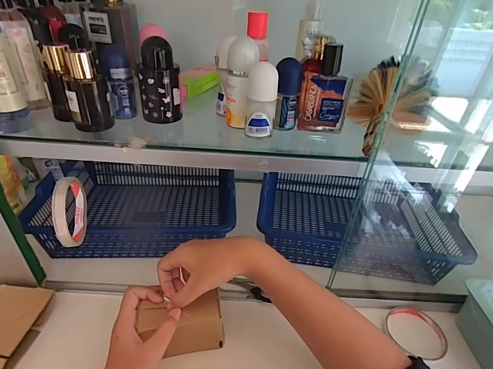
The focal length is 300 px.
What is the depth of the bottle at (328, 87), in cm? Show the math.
Opposite edges: (330, 42), (322, 132)
Actual size ≈ 11.5 cm
Apparent size = √((330 − 322)² + (132 − 42)²) = 90 px
Distance = focal length × actual size / apparent size = 300 × 11.5 / 90 = 38.3 cm
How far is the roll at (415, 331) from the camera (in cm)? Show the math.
Opposite edges: (389, 311), (444, 355)
Actual size ≈ 10.4 cm
Apparent size = √((444 − 389)² + (355 − 311)²) = 70 px
Distance = focal length × actual size / apparent size = 300 × 10.4 / 70 = 44.6 cm
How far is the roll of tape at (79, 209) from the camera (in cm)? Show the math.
Opposite edges: (69, 176), (69, 247)
Actual size ≈ 9.4 cm
Apparent size = 247 − 176 = 71 px
Distance = focal length × actual size / apparent size = 300 × 9.4 / 71 = 39.7 cm
